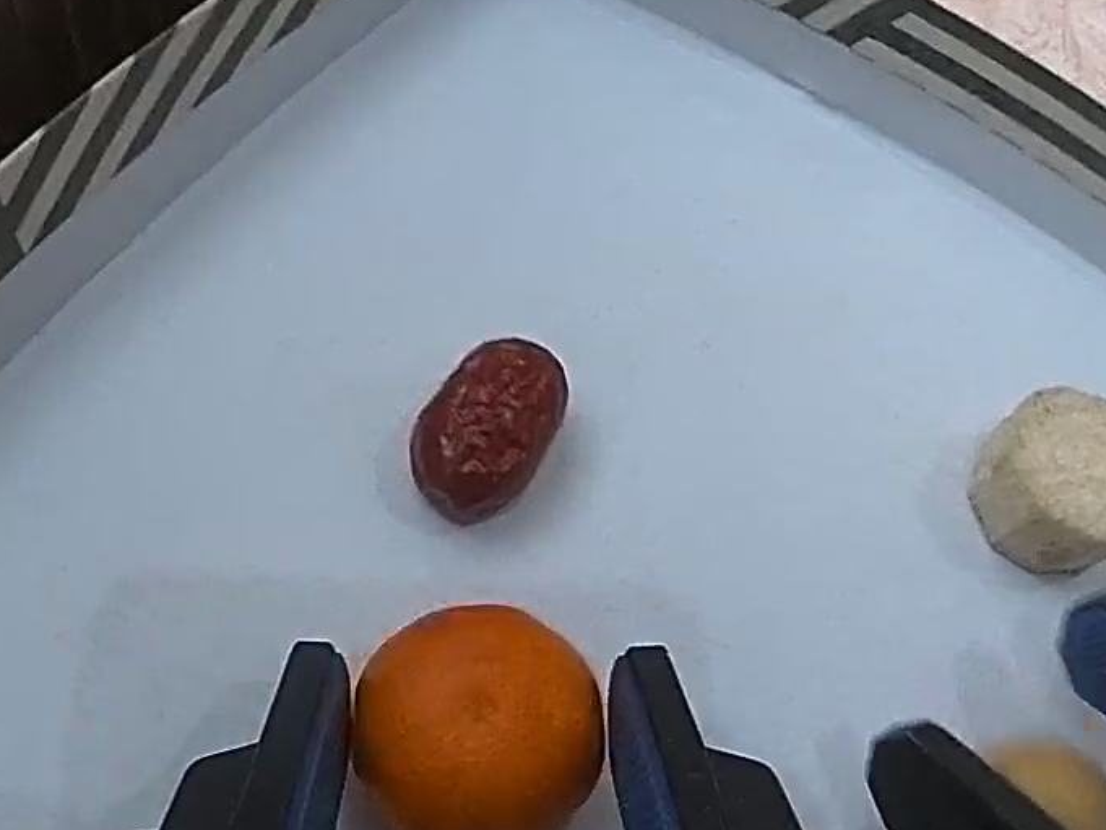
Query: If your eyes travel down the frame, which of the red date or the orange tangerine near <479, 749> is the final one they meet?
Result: The orange tangerine.
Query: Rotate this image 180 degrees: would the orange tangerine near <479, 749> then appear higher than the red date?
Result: Yes.
